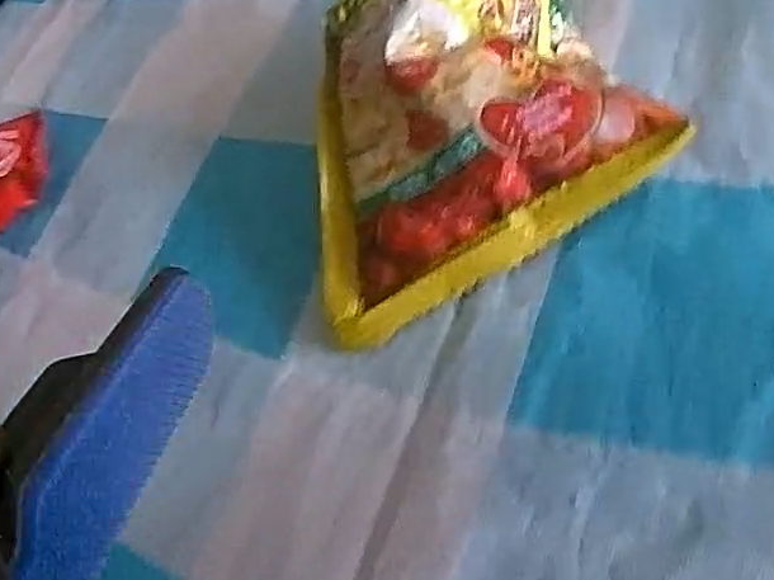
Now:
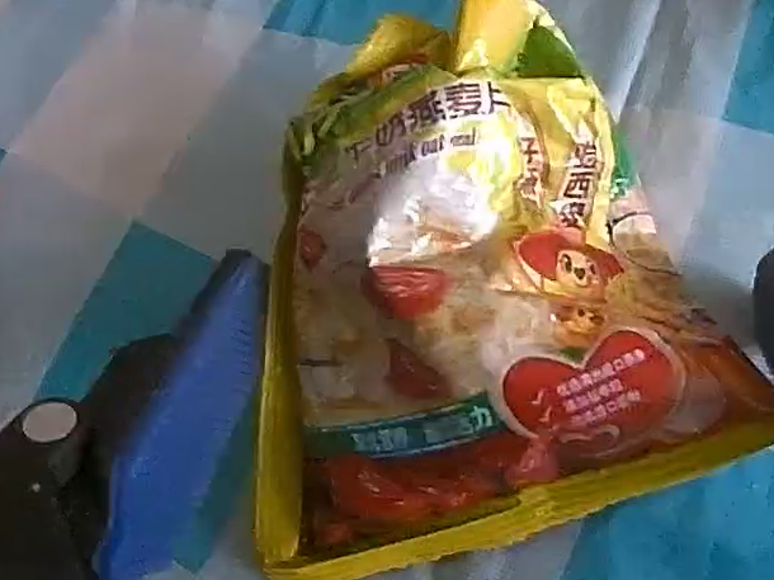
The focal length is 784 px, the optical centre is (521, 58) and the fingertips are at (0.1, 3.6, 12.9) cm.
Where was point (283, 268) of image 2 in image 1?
[331, 103]
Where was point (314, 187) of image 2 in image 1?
[348, 37]
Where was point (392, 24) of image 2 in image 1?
out of view
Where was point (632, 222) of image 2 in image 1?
[570, 45]
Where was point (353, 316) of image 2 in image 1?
[382, 106]
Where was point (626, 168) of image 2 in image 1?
[560, 9]
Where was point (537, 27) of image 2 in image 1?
out of view
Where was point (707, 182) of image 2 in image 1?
[627, 21]
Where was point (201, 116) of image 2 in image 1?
[262, 58]
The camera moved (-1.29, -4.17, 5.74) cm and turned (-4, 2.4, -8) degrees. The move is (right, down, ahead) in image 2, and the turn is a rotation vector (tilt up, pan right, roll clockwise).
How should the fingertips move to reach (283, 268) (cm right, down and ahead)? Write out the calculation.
Same point in image 1: (331, 103)
Lens distortion: significant, but it mostly cancels in the depth
With the camera's turn undone = (331, 103) rotated by (4, -2.4, 8) degrees = (295, 19)
Parallax in y = 19 - 268 = -249 px
Pixels from centre = 19 - 58 = -39 px
Depth = (focal length * move down - pixels from centre * move ahead) / parallax = (784 * (-4.17) - (-39) * 5.74) / (-249) = (-3269.28 - (-223.86)) / (-249) = -3045.42 / (-249) = 12.2 cm
Right of the camera ~ -3.9 cm
Down from the camera ~ 3.5 cm
From the fingertips = (right, down, depth) - fingertips = (-3.9, 3.5, 12.2) - (0.1, 3.6, 12.9) = (-4.0, -0.1, -0.7) cm
Between the fingers? maybe
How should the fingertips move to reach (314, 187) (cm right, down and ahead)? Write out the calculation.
Same point in image 1: (348, 37)
Lens distortion: small
With the camera's turn undone = (348, 37) rotated by (4, -2.4, 8) degrees = (321, -45)
Parallax in y = -45 - 187 = -232 px
Pixels from centre = -45 - 58 = -103 px
Depth = (focal length * move down - pixels from centre * move ahead) / parallax = (784 * (-4.17) - (-103) * 5.74) / (-232) = (-3269.28 - (-591.22)) / (-232) = -2678.06 / (-232) = 11.5 cm
Right of the camera ~ -3.2 cm
Down from the camera ~ 2.0 cm
From the fingertips = (right, down, depth) - fingertips = (-3.2, 2.0, 11.5) - (0.1, 3.6, 12.9) = (-3.3, -1.6, -1.4) cm
Between the fingers? no
